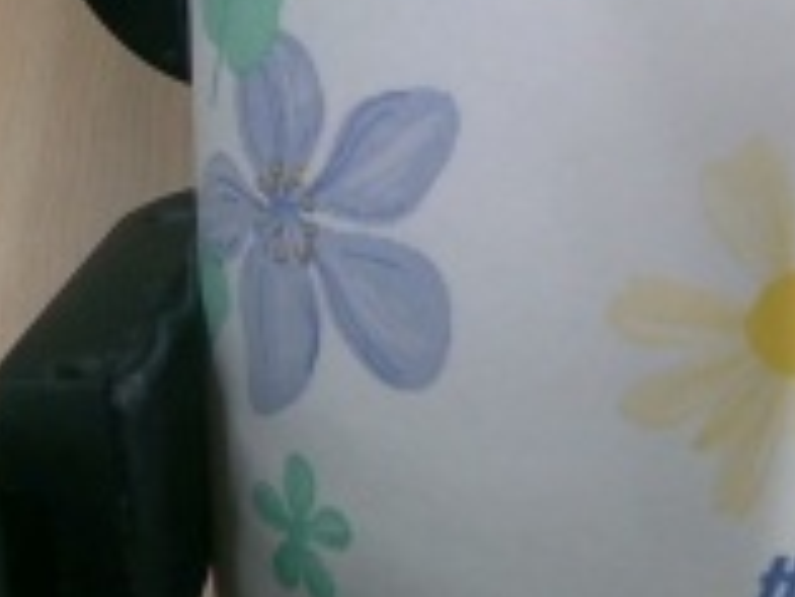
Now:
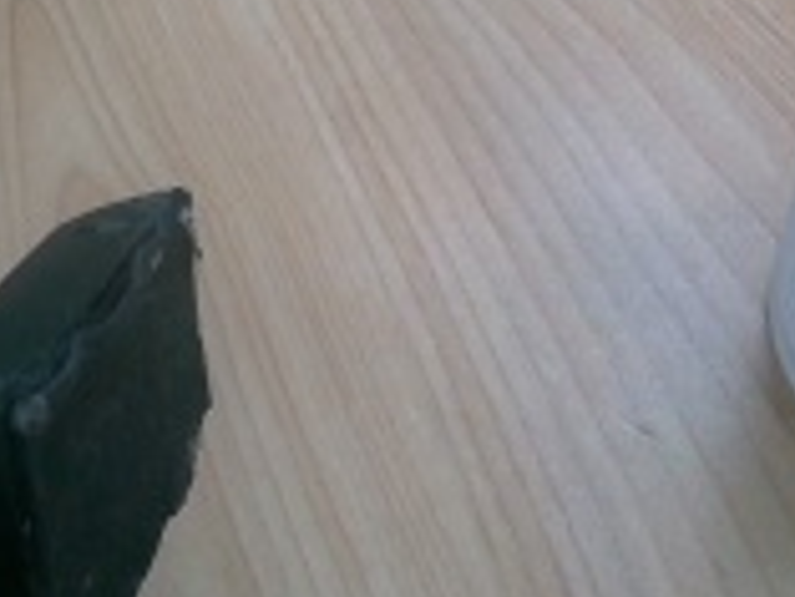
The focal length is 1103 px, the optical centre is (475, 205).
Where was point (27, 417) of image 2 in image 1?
on the gripper
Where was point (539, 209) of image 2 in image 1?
out of view
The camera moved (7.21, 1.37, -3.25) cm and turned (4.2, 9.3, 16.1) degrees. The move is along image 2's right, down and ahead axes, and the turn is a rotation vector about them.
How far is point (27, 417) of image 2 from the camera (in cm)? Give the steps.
Match in image 1: it moves with the camera, so can't triangulate
Estimated depth ~ 6.6 cm
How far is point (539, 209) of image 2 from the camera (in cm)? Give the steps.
Match in image 1: out of view, so can't triangulate
Estimated depth ~ 21.5 cm
